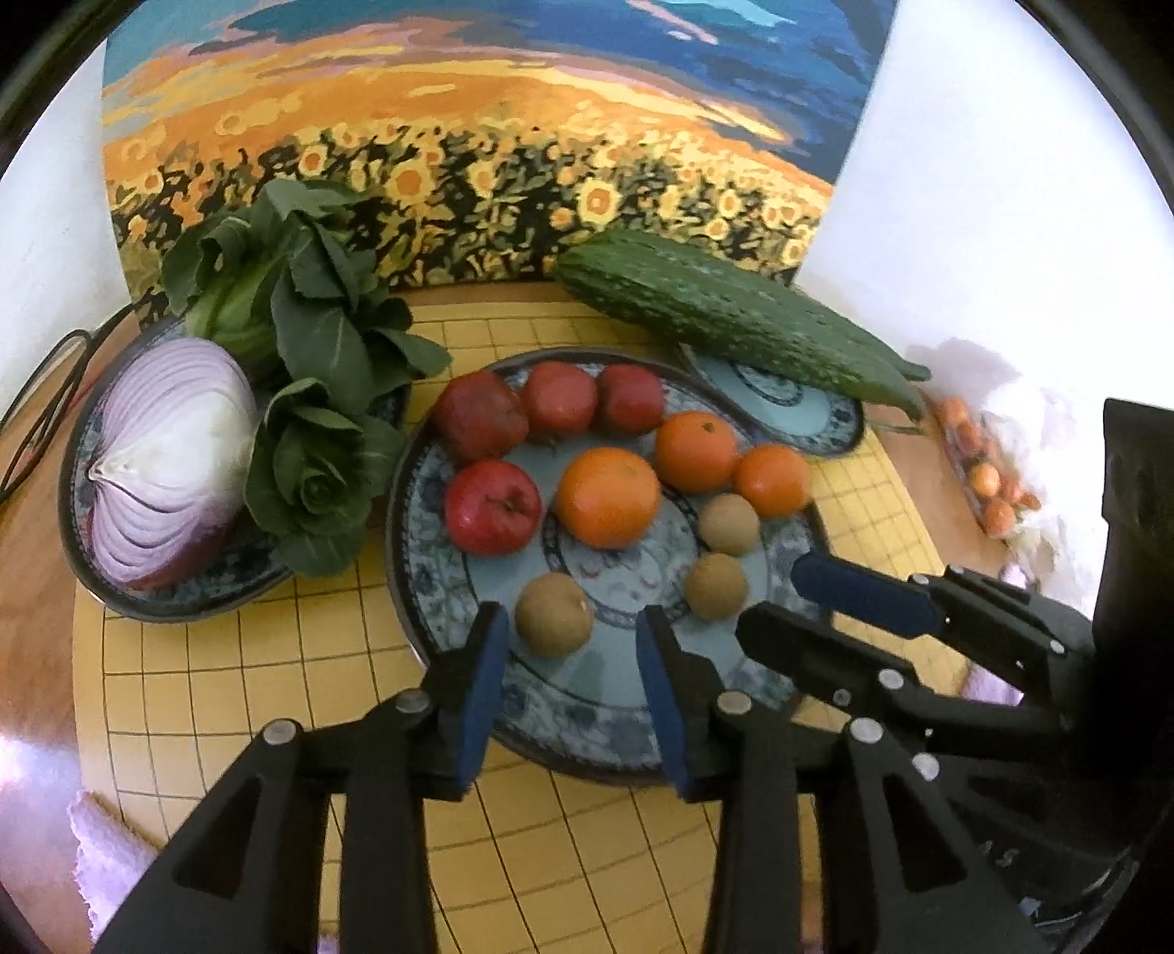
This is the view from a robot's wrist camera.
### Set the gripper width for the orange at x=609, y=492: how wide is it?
3.3 centimeters

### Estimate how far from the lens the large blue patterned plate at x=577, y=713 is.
12.8 centimeters

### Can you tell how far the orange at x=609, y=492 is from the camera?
14.2 centimeters

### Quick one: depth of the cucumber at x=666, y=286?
18.7 centimeters

